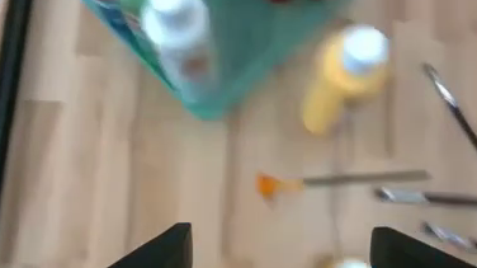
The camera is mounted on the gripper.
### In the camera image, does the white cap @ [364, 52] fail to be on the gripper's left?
yes

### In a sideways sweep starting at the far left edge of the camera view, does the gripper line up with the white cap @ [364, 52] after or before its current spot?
after

